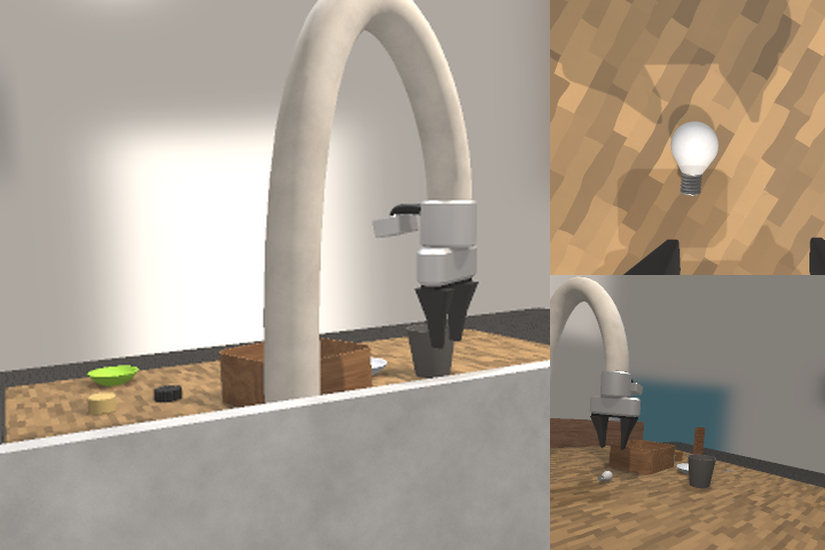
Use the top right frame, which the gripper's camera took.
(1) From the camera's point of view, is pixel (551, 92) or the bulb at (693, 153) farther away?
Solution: pixel (551, 92)
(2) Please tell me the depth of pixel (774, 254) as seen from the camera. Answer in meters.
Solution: roughly 0.234 m
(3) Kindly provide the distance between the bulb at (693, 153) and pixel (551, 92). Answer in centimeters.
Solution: roughly 9.3 cm
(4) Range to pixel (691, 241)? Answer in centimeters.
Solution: roughly 24.0 cm
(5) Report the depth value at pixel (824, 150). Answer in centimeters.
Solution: roughly 22.2 cm
